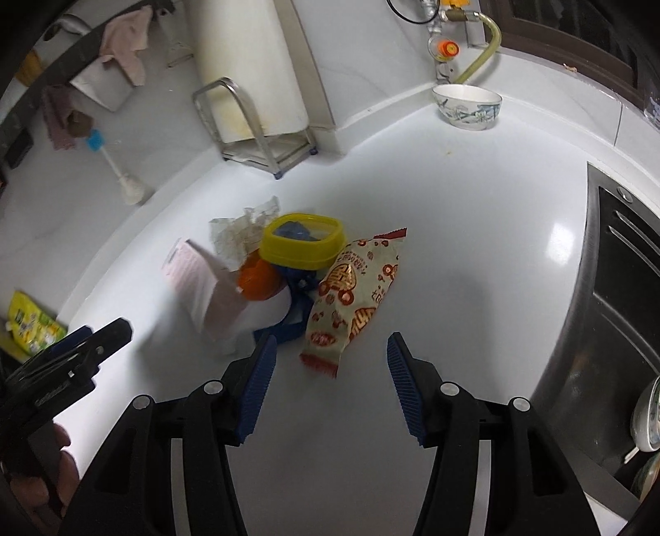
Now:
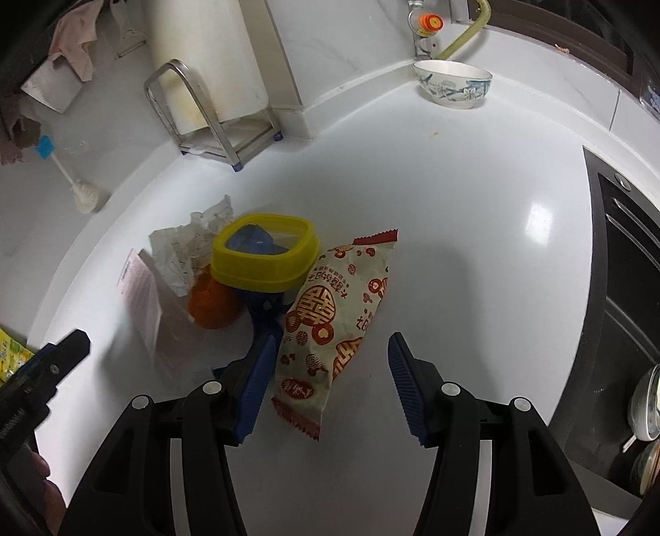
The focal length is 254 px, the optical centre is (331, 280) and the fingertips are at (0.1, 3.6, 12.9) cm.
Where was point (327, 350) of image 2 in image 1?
[348, 311]
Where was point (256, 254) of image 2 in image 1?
[298, 240]
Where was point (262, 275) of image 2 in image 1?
[301, 256]
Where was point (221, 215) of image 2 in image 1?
[268, 212]
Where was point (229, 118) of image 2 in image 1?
[274, 133]
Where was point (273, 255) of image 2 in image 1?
[311, 241]
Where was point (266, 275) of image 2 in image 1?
[304, 256]
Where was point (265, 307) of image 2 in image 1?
[300, 285]
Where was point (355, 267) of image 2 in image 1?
[373, 254]
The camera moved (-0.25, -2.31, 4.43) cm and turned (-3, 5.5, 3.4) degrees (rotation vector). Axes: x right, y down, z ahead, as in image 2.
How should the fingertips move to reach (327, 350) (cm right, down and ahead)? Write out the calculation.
Match in image 1: (348, 311)
Lens distortion: small
With the camera's turn undone = (348, 311) rotated by (3, -5.5, -3.4) degrees = (325, 297)
Parallax in y = 297 − 350 = -53 px
Pixels from centre = 297 − 280 = 17 px
Depth = (focal length × move down − pixels from centre × move ahead) / parallax = (254 × (-2.31) − 17 × 4.43) / (-53) = (-586.74 − 75.31) / (-53) = -662.05 / (-53) = 12.5 cm
Right of the camera = (x − centre x) × depth / focal length = (327 − 331) × 12.5 / 254 = -0.2 cm
Down from the camera = (y − centre y) × depth / focal length = (350 − 280) × 12.5 / 254 = 3.4 cm
From the fingertips = (right, down, depth) − fingertips = (-0.2, 3.4, 12.5) − (0.1, 3.6, 12.9) = (-0.3, -0.2, -0.4) cm
Is that point where the fingertips would close? yes
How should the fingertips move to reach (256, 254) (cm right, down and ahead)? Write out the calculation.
Match in image 1: (298, 240)
Lens distortion: small
With the camera's turn undone = (298, 240) rotated by (3, -5.5, -3.4) degrees = (270, 228)
Parallax in y = 228 − 254 = -26 px
Pixels from centre = 228 − 280 = -52 px
Depth = (focal length × move down − pixels from centre × move ahead) / parallax = (254 × (-2.31) − (-52) × 4.43) / (-26) = (-586.74 − (-230.36)) / (-26) = -356.38 / (-26) = 13.7 cm
Right of the camera ≈ -4.2 cm
Down from the camera ≈ -1.5 cm
From the fingertips = (right, down, depth) − fingertips = (-4.2, -1.5, 13.7) − (0.1, 3.6, 12.9) = (-4.3, -5.1, 0.8) cm
Is that point where the fingertips would close? no
